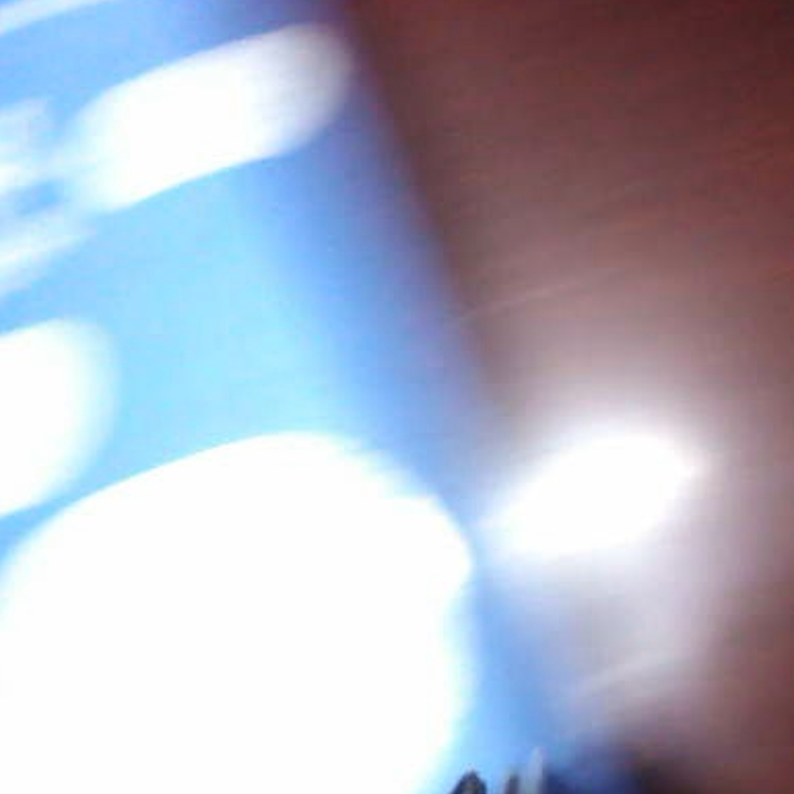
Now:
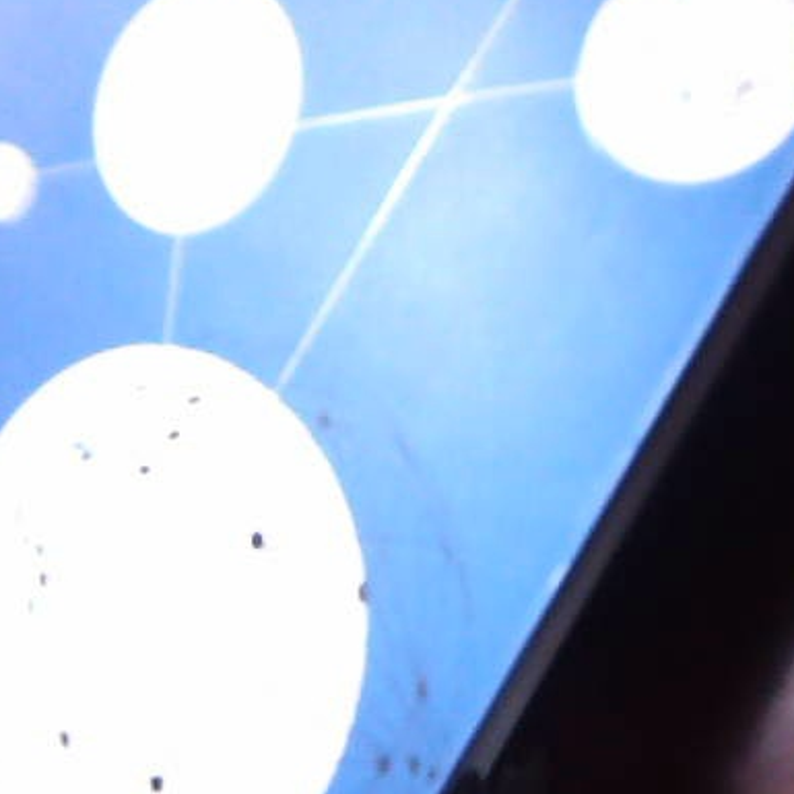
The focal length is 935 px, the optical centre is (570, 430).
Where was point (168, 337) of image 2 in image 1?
out of view
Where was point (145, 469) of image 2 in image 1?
out of view
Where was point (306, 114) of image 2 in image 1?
out of view
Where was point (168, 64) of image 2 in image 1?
out of view
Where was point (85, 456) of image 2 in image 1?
out of view
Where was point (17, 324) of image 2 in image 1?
out of view
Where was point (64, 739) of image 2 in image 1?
out of view
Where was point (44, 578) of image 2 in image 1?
out of view
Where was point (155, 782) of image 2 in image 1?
out of view
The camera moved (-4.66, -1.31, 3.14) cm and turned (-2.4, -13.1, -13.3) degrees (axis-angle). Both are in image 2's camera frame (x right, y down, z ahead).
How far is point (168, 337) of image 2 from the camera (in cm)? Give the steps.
In image 1: out of view, so can't triangulate
Depth ≈ 12.4 cm
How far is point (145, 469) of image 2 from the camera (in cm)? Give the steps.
In image 1: out of view, so can't triangulate
Depth ≈ 12.2 cm
